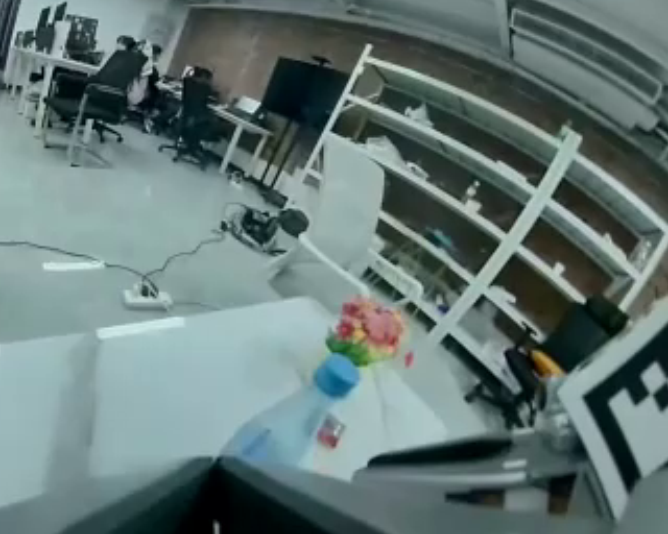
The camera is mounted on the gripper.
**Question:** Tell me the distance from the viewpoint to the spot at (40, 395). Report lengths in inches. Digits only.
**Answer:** 9

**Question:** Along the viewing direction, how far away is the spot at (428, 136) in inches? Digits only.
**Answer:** 118

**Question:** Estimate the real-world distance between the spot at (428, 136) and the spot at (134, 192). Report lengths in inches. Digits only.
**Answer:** 102

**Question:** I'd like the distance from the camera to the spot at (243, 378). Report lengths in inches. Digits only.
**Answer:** 19

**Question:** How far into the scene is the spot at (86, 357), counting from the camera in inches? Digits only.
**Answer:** 12

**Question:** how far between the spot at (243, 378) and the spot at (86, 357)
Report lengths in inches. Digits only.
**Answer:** 10

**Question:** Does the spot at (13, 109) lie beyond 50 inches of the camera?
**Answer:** Yes.

